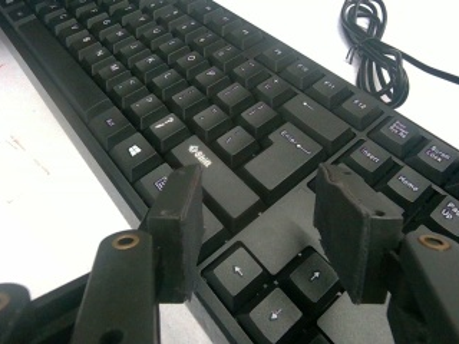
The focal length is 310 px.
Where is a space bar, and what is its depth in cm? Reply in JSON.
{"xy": [89, 102], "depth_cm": 16.4}
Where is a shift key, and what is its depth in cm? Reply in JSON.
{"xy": [231, 199], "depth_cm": 12.7}
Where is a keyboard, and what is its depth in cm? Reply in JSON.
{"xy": [182, 89], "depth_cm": 16.8}
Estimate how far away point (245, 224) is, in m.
0.125
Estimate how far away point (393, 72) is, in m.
0.169
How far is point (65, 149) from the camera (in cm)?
17.0
